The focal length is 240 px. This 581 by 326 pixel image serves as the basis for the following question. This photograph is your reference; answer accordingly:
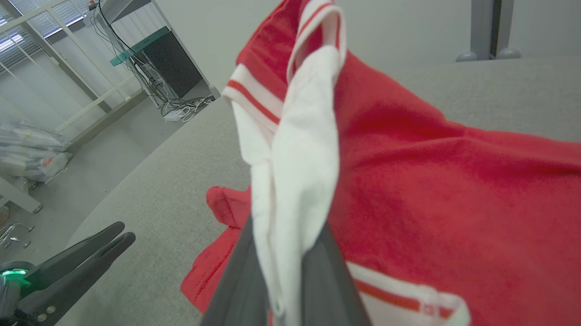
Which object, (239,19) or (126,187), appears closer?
(126,187)

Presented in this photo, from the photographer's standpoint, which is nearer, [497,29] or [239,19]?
[497,29]

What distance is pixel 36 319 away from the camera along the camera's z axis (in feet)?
0.50

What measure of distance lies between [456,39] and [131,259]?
659 millimetres

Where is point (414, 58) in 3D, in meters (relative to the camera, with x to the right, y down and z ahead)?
(0.287, -0.243, 0.555)

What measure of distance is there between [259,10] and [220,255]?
0.71 meters

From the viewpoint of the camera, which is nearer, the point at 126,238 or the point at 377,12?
the point at 126,238

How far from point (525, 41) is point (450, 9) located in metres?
0.15

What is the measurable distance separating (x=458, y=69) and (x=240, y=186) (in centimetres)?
29.1

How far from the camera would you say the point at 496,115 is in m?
0.20

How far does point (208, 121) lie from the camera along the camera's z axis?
0.42 m

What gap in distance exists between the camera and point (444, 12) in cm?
46.5

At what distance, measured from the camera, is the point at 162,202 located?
0.28 m

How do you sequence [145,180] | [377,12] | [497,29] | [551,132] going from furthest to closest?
[377,12]
[497,29]
[145,180]
[551,132]

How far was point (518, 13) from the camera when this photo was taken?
0.41m

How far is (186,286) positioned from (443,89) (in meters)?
0.32

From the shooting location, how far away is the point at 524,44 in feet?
1.41

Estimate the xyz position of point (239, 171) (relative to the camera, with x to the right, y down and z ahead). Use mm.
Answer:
(-57, 10, 270)

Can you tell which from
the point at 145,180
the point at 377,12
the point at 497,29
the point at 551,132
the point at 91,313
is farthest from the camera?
the point at 377,12

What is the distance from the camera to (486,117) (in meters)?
0.20

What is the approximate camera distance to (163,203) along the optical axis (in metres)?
0.28

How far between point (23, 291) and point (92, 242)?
0.192ft

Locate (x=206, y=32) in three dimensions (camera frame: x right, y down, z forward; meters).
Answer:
(-0.298, -0.462, 0.849)
